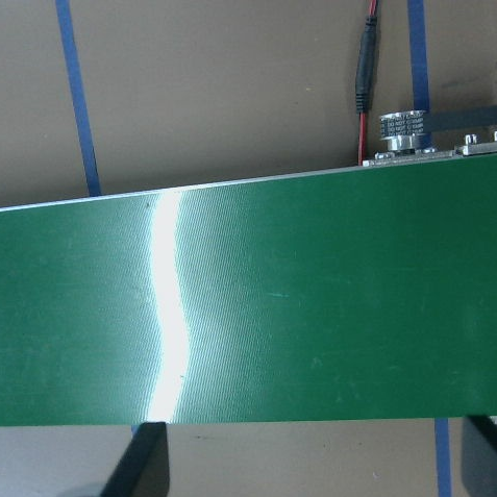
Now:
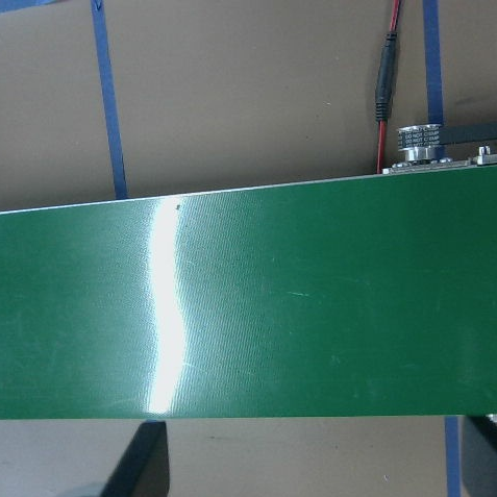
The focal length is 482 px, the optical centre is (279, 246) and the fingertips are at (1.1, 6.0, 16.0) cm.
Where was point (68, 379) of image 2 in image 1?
[42, 386]
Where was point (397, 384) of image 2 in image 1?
[381, 388]
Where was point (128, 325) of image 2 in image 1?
[104, 328]
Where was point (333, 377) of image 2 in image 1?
[316, 380]
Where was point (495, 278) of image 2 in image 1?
[482, 276]
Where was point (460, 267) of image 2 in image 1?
[445, 264]
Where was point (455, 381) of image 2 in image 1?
[441, 384]
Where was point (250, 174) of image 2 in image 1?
[227, 166]
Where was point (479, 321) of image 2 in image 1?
[466, 321]
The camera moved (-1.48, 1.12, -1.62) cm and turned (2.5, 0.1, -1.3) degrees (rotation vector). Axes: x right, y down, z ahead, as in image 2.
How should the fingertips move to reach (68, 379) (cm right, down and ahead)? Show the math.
In image 1: (42, 386)
Lens distortion: small
With the camera's turn undone = (42, 386) rotated by (-2.5, -0.1, 1.3) degrees = (34, 404)
Shift in x = 34 - 68 = -34 px
Pixels from centre = 34 - 279 = -245 px
Depth = (focal length · move right - pixels from centre · move ahead) / shift = (482 · (-1.48) - (-245) · (-1.62)) / (-34) = (-713.36 - 396.9) / (-34) = -1110.26 / (-34) = 32.7 cm
Right of the camera = (x - centre x) · depth / focal length = (68 - 279) · 32.7 / 482 = -14.3 cm
Down from the camera = (y - centre y) · depth / focal length = (379 - 246) · 32.7 / 482 = 9.0 cm
Offset = (right, down, depth) - fingertips = (-14.3, 9.0, 32.7) - (1.1, 6.0, 16.0) = (-15.4, 3.0, 16.7) cm
Would closing now pinch that exact spot? no
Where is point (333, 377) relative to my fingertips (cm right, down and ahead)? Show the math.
In image 1: (316, 380)
Lens distortion: small
With the camera's turn undone = (316, 380) rotated by (-2.5, -0.1, 1.3) degrees = (312, 404)
Shift in y = 404 - 377 = 27 px
Pixels from centre = 404 - 246 = 158 px
Depth = (focal length · move down - pixels from centre · move ahead) / shift = (482 · 1.12 - 158 · (-1.62)) / 27 = (539.84 - (-255.96)) / 27 = 795.8 / 27 = 29.5 cm
Right of the camera = (x - centre x) · depth / focal length = (333 - 279) · 29.5 / 482 = 3.3 cm
Down from the camera = (y - centre y) · depth / focal length = (377 - 246) · 29.5 / 482 = 8.0 cm
Offset = (right, down, depth) - fingertips = (3.3, 8.0, 29.5) - (1.1, 6.0, 16.0) = (2.2, 2.0, 13.5) cm
Would closing now pinch that exact spot? no
